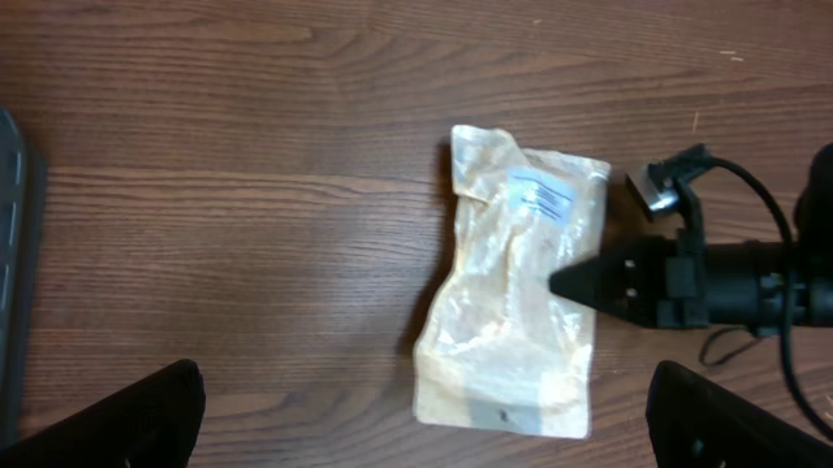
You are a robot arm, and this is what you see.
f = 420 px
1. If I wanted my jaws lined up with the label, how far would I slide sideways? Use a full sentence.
The sideways correction needed to align the end effector with the label is 9.4 centimeters to the right.
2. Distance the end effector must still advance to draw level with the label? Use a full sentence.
Only counting the approach direction, the label is forward of the fingertip plane by 23.0 centimeters.
